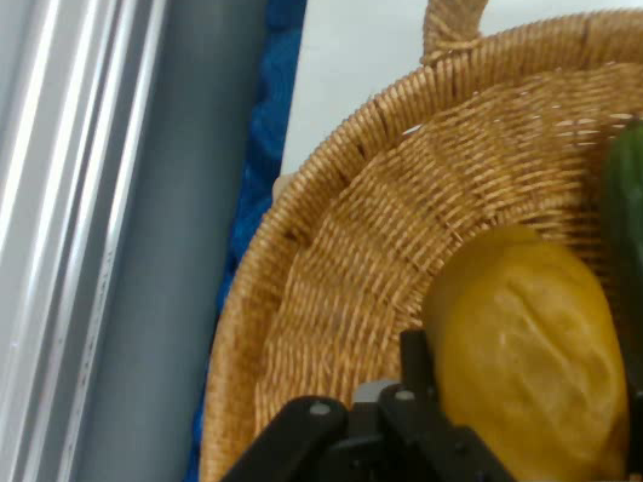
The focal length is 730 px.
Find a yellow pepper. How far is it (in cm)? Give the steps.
Location: (517, 321)
Edges: (436, 380), (617, 341)
Size in pixels = sqrt((617 - 436)^2 + (380 - 341)^2) = 185 px
Real size ≈ 3.8 cm
Depth = focal length * real size / size in pixels = 730 * 3.8 / 185 = 15.0 cm
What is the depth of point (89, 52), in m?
0.47
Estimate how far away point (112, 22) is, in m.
0.48
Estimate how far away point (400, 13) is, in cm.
36.2
